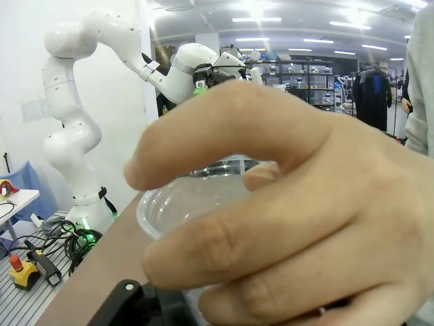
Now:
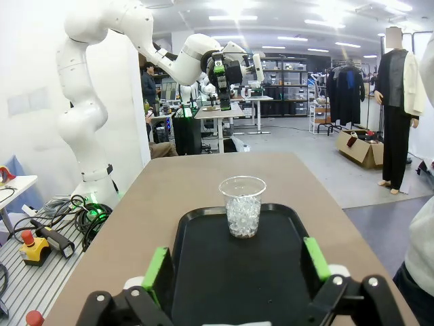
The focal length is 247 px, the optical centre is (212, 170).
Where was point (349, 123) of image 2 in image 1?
[376, 129]
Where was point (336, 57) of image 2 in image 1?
[363, 60]
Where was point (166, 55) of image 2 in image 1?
[157, 69]
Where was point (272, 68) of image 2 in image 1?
[298, 71]
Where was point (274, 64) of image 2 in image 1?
[300, 67]
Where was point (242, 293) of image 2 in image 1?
out of view
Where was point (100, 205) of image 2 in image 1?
[90, 231]
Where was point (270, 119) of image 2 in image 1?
hidden
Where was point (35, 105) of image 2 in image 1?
[48, 112]
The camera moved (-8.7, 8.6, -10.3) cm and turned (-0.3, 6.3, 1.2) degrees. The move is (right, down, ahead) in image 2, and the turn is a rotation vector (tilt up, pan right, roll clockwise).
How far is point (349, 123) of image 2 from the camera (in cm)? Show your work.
Same point in image 1: (376, 129)
Lens distortion: too large to triangulate
Depth by eye ≈ 393.1 cm
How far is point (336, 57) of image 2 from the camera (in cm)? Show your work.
Same point in image 1: (363, 60)
Lens distortion: too large to triangulate
Depth by eye ≈ 538.1 cm
